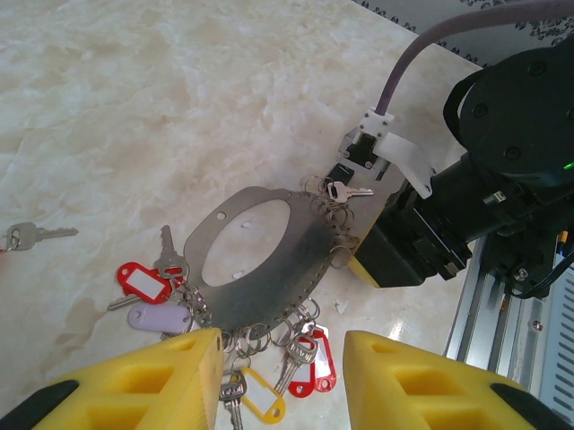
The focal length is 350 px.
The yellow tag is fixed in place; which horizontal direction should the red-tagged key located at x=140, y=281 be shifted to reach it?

Right.

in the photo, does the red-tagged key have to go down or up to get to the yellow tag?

Down.

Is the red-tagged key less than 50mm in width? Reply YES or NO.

YES.

